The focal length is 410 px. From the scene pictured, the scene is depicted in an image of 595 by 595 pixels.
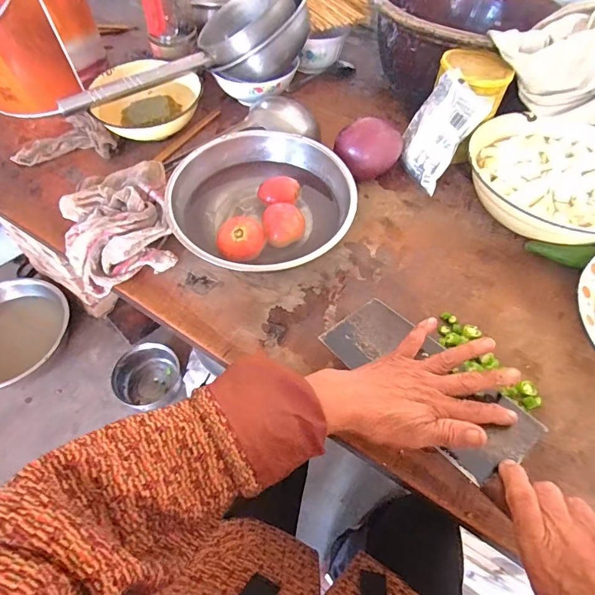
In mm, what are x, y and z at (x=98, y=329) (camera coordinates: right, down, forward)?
(-586, 94, 1207)

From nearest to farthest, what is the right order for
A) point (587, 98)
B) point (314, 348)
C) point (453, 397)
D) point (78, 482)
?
point (78, 482) < point (453, 397) < point (314, 348) < point (587, 98)

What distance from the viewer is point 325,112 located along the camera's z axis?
0.724m

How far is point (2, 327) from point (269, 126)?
3.367ft

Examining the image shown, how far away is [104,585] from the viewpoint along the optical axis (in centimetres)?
23.0

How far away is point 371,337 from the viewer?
43.3cm

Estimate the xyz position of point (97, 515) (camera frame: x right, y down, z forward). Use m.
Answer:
(-0.127, 0.138, 0.260)

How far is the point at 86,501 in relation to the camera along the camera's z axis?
0.257 meters

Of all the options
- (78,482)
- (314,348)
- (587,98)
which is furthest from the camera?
(587,98)

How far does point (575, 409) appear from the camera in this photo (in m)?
0.442

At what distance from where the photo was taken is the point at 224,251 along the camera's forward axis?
20.18 inches

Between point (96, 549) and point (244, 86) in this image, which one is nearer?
point (96, 549)

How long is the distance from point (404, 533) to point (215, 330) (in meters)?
0.412

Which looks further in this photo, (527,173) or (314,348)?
(527,173)

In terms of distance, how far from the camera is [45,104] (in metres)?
0.709

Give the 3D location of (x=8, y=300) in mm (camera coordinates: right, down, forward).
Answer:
(-811, 10, 1149)

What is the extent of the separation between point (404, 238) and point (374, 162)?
126mm

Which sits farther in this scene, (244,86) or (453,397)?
(244,86)

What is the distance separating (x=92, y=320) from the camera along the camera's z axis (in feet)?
3.912

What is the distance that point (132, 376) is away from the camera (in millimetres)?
1107

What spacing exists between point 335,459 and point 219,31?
2.997ft

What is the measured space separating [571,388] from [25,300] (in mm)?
1317

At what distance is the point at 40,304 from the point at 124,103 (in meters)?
0.812
